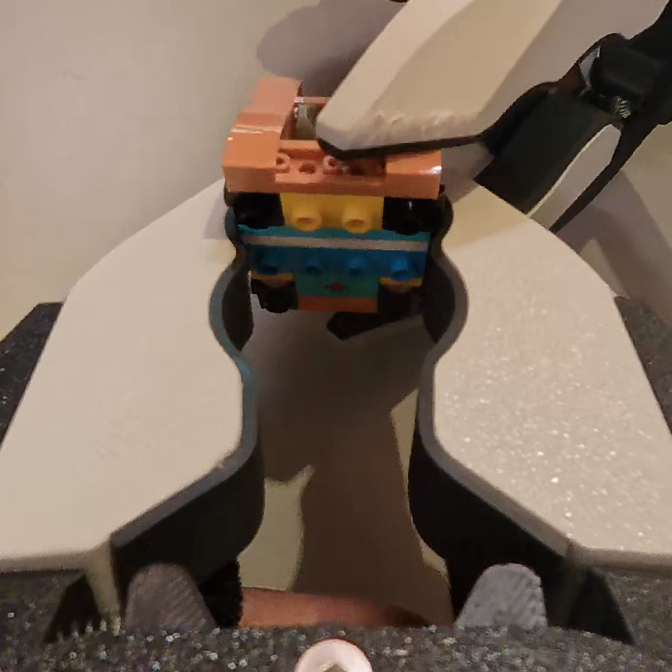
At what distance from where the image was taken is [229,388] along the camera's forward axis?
0.082m

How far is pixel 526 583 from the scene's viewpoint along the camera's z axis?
0.210 feet

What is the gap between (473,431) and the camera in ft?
0.252

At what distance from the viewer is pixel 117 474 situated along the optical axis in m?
0.073
